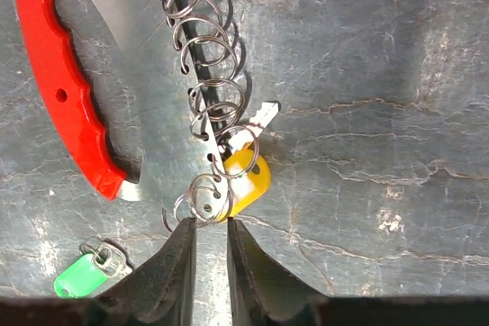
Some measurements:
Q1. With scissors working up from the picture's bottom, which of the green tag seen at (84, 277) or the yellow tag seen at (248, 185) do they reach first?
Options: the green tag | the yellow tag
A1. the green tag

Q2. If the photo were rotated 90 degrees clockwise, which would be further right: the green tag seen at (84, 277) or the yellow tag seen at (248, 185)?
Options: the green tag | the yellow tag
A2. the yellow tag

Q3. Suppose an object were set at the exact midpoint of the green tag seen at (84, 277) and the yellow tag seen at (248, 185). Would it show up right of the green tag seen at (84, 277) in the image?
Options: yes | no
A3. yes

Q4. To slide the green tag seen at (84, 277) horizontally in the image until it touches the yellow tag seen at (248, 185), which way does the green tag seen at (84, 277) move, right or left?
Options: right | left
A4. right

